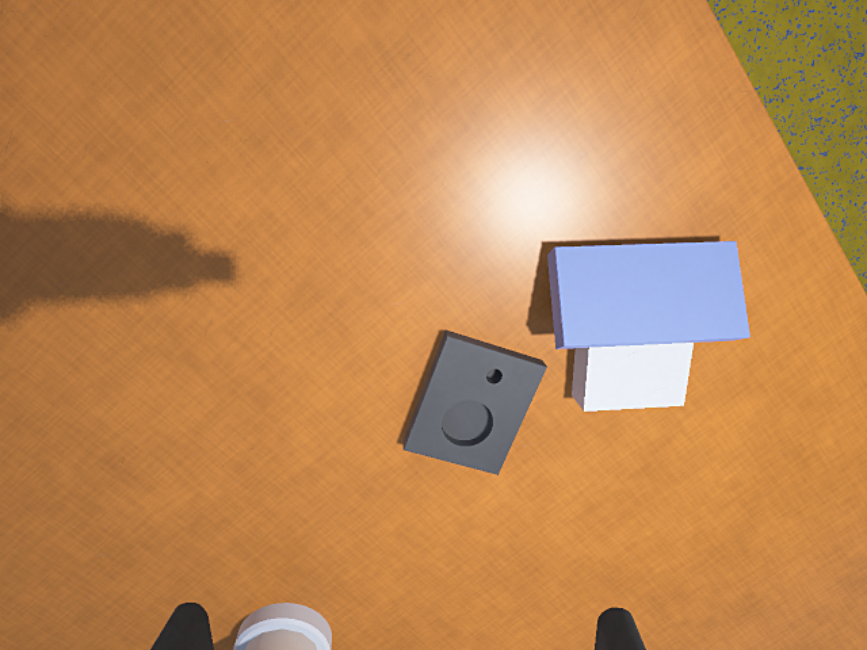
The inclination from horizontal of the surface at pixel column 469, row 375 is 0°.
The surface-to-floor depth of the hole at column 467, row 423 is 0.4 inches.
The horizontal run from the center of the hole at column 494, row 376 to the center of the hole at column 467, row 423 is 1.8 inches.
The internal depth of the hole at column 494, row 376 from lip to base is 0.5 inches.
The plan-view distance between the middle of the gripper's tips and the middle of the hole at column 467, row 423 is 5.2 inches.
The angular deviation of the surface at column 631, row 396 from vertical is 90°.
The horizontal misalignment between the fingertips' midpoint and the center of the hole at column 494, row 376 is 4.3 inches.
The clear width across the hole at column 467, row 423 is 1.7 inches.
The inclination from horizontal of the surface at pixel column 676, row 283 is 28°.
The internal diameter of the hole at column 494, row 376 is 0.5 inches.
